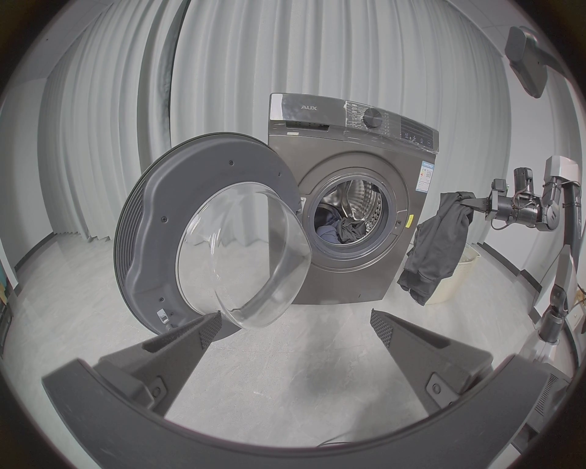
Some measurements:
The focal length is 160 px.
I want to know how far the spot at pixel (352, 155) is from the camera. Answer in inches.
I'd estimate 18 inches.
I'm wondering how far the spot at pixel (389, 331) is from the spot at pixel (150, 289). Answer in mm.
roughly 276 millimeters
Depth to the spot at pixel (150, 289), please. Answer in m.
Approximately 0.17 meters.
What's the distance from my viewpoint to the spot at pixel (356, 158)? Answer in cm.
Estimated at 45 centimeters.
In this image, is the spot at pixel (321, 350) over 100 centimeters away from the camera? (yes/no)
No
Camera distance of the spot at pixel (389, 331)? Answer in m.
0.07 meters.
